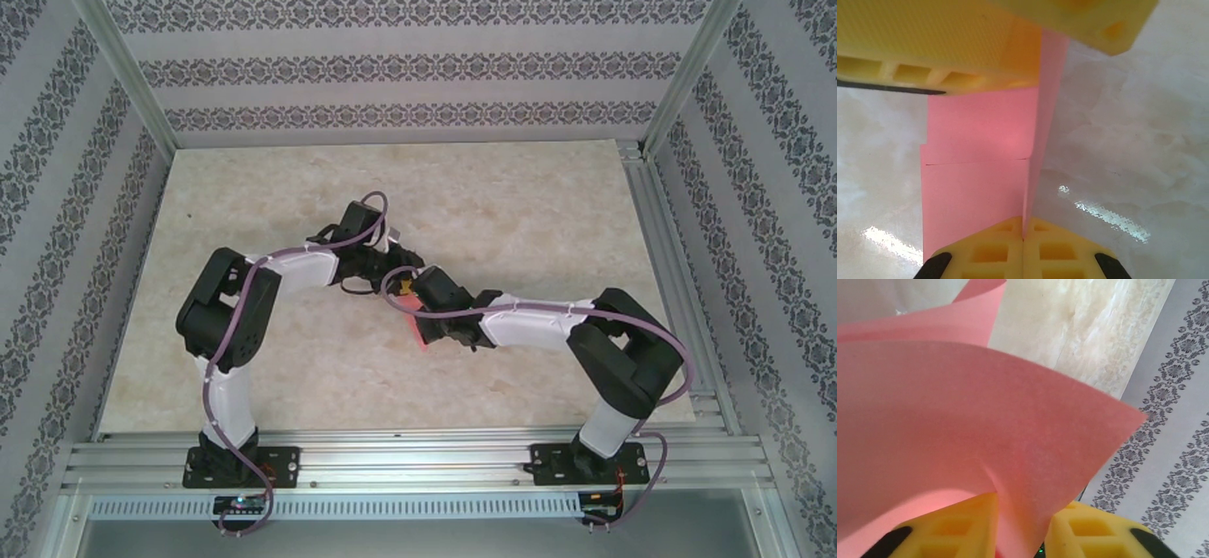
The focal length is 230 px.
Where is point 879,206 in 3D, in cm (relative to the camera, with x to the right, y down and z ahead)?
(-7.4, 3.3, 11.6)

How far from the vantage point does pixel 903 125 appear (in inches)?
4.75

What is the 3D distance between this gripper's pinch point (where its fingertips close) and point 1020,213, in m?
0.02

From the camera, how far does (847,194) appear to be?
11.7cm

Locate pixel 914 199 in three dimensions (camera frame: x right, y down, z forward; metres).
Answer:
(-0.056, 0.030, 0.116)

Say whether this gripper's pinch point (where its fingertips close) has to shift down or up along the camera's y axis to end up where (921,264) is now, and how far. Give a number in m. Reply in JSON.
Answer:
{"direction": "down", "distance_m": 0.026}

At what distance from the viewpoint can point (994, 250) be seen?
2.79 inches

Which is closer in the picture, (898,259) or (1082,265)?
(1082,265)

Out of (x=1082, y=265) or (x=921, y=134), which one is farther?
(x=921, y=134)

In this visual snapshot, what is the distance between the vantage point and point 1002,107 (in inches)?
4.73

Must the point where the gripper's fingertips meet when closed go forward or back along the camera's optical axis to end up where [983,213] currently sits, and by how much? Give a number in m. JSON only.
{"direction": "forward", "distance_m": 0.022}

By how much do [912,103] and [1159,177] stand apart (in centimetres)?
13.5

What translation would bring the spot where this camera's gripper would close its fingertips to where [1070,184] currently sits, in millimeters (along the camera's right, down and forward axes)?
(23, -14, 23)

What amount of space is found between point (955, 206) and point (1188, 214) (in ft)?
0.39

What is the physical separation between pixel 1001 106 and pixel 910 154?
0.175ft

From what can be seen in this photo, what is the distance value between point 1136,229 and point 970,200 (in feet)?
0.28

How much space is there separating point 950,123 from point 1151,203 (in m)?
0.11

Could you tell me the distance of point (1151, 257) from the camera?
11.2cm

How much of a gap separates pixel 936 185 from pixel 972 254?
60mm

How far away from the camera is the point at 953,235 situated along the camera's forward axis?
0.11m

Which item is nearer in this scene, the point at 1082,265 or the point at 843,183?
the point at 1082,265

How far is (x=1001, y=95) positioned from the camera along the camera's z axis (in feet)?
0.39

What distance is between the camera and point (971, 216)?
115 millimetres

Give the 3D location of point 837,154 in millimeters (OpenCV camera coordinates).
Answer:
(-98, 6, 119)

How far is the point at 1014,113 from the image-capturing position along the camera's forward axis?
0.392 feet
